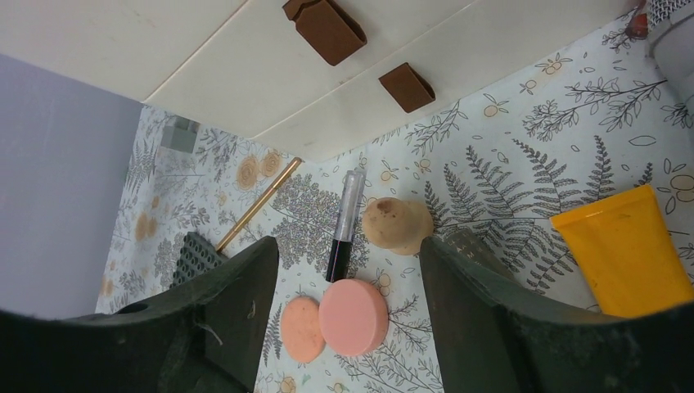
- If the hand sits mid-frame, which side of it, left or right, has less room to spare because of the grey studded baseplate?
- left
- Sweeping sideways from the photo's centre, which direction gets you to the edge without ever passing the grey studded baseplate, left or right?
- right
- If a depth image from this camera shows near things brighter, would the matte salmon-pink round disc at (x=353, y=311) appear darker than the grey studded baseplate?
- no
